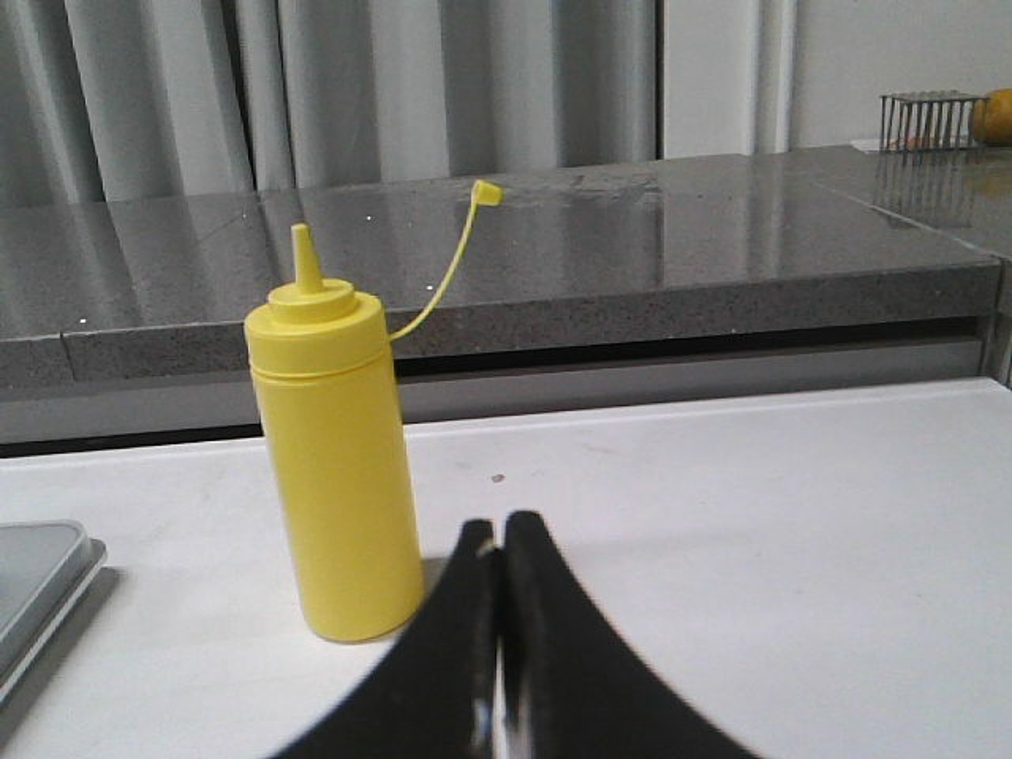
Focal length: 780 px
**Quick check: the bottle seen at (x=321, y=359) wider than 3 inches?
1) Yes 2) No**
2

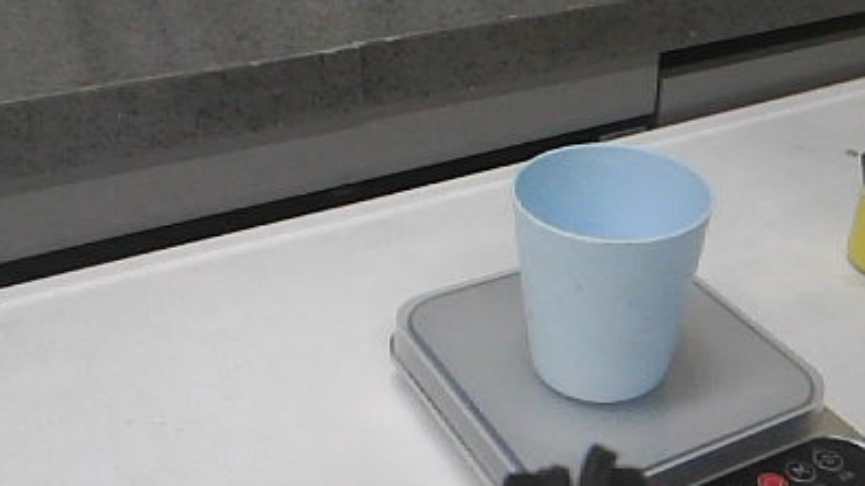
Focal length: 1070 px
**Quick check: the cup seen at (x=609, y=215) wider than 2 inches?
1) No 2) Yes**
2

